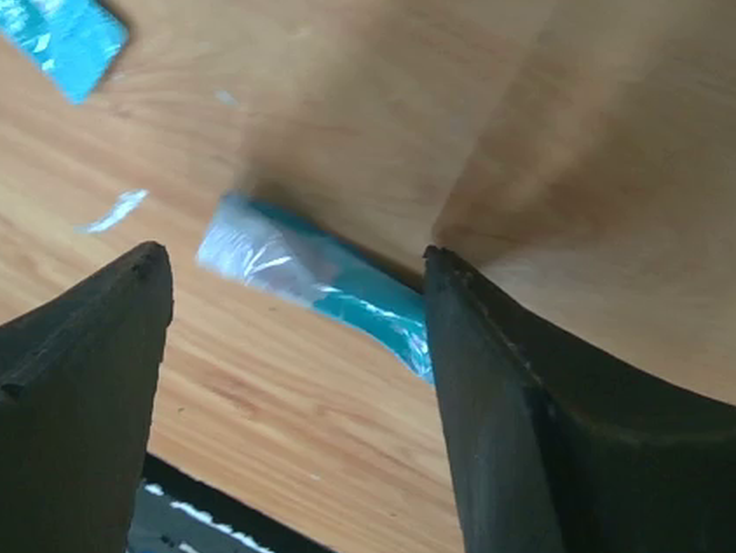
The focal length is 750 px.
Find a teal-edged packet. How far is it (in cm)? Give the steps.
Location: (264, 248)
Edges: (317, 309), (348, 248)
Size in the image = sqrt((348 - 317)^2 + (309 - 248)^2) = 68 px
Real size: about 1.5 cm
Depth = focal length * real size / size in the image = 750 * 1.5 / 68 = 16.5 cm
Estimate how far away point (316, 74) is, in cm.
13.4
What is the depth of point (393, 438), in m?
0.19
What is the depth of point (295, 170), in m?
0.15
